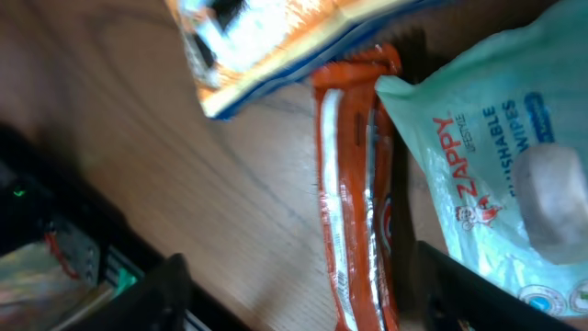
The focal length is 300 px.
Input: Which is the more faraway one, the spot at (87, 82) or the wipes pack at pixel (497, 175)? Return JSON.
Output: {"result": "spot at (87, 82)"}
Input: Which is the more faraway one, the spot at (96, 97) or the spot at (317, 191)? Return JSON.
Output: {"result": "spot at (96, 97)"}
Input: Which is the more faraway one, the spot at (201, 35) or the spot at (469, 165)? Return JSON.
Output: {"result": "spot at (201, 35)"}
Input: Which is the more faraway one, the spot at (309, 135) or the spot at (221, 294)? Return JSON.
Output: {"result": "spot at (221, 294)"}
